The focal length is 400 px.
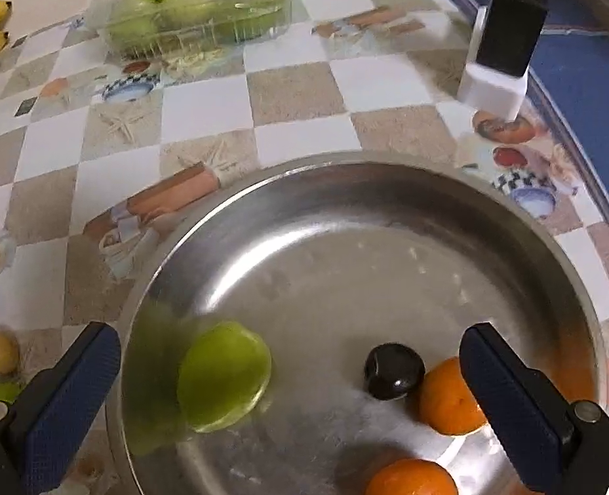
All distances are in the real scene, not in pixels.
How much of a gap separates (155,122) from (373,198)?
0.553 feet

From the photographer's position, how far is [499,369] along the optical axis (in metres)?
0.085

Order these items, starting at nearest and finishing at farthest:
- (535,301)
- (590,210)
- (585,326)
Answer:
1. (585,326)
2. (535,301)
3. (590,210)

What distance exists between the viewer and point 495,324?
19.5 cm

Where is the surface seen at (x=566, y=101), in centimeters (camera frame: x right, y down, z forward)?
(22.2, -11.6, 26.8)

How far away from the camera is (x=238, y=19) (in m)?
0.278

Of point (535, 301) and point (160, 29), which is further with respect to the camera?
point (160, 29)

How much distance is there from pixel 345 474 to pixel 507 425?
11.4 cm

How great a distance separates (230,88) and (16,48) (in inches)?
12.86

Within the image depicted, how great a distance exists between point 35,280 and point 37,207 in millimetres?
58

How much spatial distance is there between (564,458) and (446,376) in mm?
104

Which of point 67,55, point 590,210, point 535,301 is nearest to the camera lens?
point 535,301

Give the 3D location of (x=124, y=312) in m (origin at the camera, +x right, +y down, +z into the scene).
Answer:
(-0.084, 0.032, 0.175)

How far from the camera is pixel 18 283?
0.216 meters

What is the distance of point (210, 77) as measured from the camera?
0.289 meters

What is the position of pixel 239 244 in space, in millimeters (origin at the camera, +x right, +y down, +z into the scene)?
(-34, -1, 210)

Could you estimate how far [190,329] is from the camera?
0.651 ft

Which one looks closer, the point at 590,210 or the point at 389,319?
the point at 389,319

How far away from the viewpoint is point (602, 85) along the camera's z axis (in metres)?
0.278

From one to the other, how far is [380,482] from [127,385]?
11.7 centimetres

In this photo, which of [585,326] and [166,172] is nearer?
[585,326]

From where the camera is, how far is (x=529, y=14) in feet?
0.630

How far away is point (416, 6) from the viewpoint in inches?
12.93
